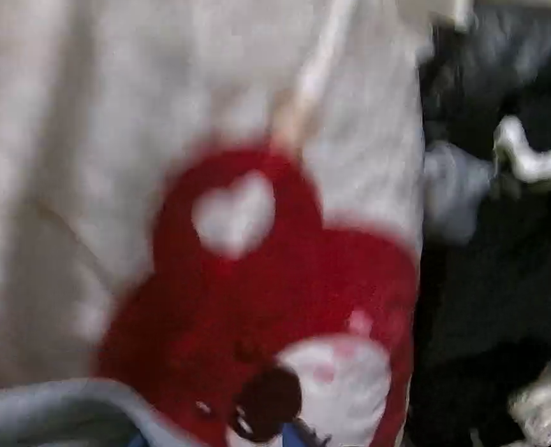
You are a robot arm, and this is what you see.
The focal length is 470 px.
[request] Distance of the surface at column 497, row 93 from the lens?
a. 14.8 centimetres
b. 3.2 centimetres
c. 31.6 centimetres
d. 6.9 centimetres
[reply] c
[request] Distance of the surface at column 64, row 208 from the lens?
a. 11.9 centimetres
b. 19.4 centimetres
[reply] b
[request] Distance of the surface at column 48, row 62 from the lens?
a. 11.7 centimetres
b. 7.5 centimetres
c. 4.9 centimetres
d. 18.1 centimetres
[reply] d
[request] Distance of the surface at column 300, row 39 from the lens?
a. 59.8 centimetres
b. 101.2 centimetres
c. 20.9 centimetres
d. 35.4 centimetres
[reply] c
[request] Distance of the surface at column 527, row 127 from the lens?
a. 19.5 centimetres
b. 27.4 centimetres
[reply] b
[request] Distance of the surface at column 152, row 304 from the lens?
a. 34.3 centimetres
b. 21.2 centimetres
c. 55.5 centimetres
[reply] b
